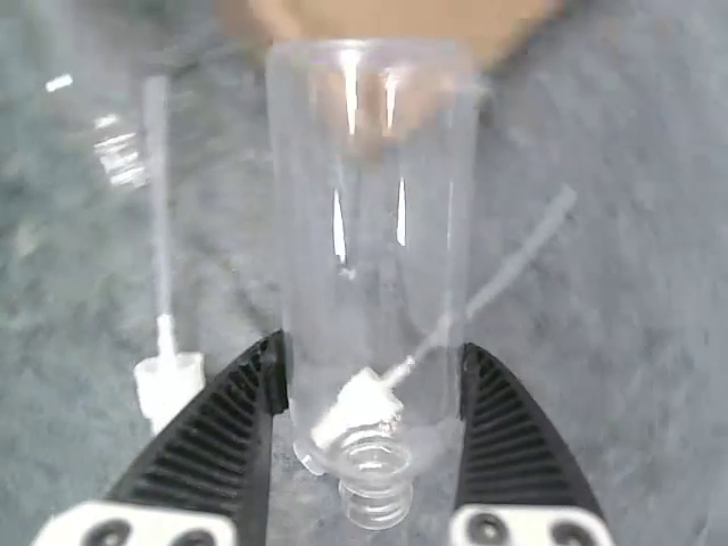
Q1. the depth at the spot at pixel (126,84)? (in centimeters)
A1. 20.4 centimeters

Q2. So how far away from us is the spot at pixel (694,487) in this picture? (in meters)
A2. 0.239 meters

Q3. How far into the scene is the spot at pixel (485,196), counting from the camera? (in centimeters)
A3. 22.5 centimeters

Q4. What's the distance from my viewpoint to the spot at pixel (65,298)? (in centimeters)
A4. 20.0 centimeters

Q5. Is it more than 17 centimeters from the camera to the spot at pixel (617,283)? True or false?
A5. True

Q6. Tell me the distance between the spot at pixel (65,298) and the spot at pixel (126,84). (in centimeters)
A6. 8.7 centimeters

